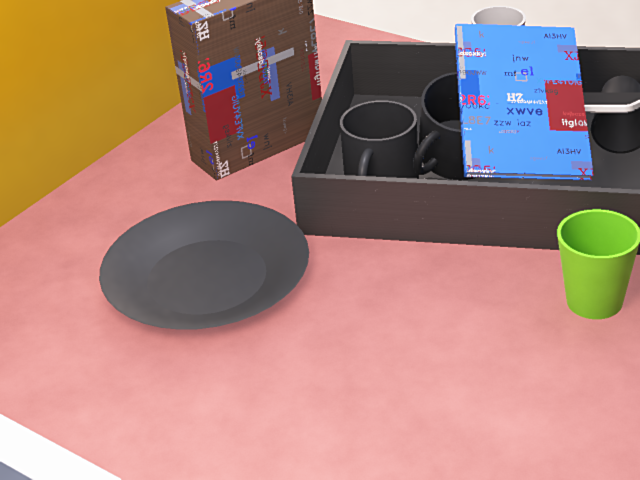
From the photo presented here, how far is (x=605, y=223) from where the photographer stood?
1207mm

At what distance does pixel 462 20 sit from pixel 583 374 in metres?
2.16

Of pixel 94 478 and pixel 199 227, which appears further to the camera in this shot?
pixel 199 227

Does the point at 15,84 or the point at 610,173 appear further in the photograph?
the point at 15,84

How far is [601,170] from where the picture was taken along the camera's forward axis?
139.9cm

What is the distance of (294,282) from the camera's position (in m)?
1.25

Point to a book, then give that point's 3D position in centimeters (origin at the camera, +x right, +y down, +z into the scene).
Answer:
(521, 102), at (21.4, -14.6, 134.2)

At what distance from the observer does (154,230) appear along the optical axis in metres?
1.35

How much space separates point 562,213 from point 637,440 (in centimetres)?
27.7

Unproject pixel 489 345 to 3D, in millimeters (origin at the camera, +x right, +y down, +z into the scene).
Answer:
(159, 99, 1186)

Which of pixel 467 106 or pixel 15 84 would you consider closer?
pixel 467 106

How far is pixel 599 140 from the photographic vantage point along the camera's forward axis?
1.42 metres

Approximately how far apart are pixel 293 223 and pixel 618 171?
1.209 feet

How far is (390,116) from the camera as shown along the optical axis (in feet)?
4.63

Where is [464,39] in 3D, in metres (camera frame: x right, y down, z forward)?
(0.158, -0.219, 1.379)

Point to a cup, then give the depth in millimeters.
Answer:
(618, 126), 1452 millimeters

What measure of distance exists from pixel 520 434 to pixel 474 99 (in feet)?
1.33

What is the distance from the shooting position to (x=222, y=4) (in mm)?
1362

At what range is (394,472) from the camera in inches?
42.00
